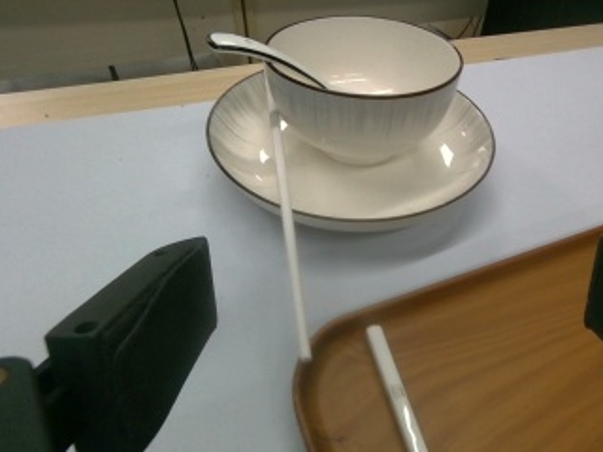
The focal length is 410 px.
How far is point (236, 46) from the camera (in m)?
0.21
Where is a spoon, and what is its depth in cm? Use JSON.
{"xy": [227, 42], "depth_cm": 20.6}
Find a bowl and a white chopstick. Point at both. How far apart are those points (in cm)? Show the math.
Bowl: at (387, 64), depth ≈ 28.4 cm
White chopstick: at (383, 360), depth ≈ 17.5 cm
Difference in the image plane ≈ 17.0 cm
Depth difference = 28.4 − 17.5 = 10.9 cm
Total distance = √(difference in the image plane² + depth difference²) = √(17.0² + 10.9²) = 20.2 cm
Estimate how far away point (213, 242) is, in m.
0.23
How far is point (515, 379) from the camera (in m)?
0.18
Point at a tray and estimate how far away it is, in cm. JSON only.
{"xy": [521, 387], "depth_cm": 17.5}
